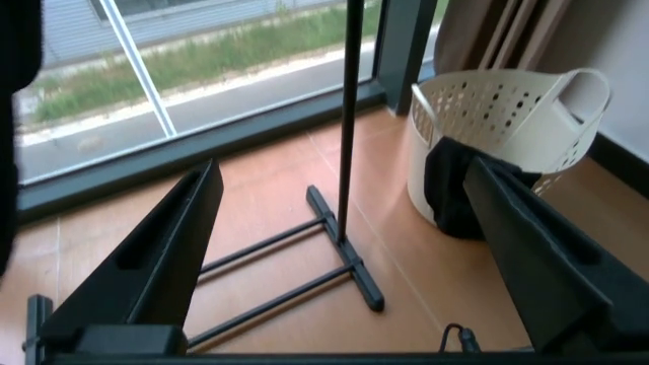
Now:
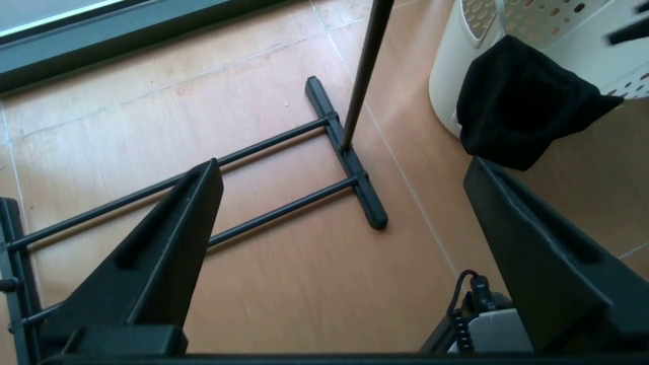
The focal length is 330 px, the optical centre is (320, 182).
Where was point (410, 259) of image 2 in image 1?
[408, 336]
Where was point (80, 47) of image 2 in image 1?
[129, 173]
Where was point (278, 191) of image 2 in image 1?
[285, 280]
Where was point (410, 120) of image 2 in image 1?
[394, 216]
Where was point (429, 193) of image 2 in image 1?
[418, 275]
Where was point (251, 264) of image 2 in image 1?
[261, 349]
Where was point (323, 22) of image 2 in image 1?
[319, 148]
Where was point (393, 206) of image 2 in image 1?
[388, 288]
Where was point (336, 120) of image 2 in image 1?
[332, 217]
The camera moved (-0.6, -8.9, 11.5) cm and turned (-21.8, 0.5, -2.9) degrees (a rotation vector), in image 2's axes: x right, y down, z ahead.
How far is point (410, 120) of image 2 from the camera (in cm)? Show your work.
In image 1: (394, 216)
Lens distortion: small
Without the rotation = (394, 216) rotated by (21.8, -0.5, 2.9) degrees = (395, 92)
Shift in y = 92 - 120 = -28 px
Pixels from centre = 92 - 182 = -90 px
Depth = (focal length * move down - pixels from centre * move ahead) / shift = (330 * (-8.9) - (-90) * 11.5) / (-28) = (-2937 - (-1035)) / (-28) = -1902 / (-28) = 67.9 cm
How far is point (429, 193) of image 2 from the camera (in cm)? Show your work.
In image 1: (418, 275)
Lens distortion: small
Without the rotation = (418, 275) rotated by (21.8, -0.5, 2.9) degrees = (410, 152)
Shift in y = 152 - 193 = -41 px
Pixels from centre = 152 - 182 = -30 px
Depth = (focal length * move down - pixels from centre * move ahead) / shift = (330 * (-8.9) - (-30) * 11.5) / (-41) = (-2937 - (-345)) / (-41) = -2592 / (-41) = 63.2 cm
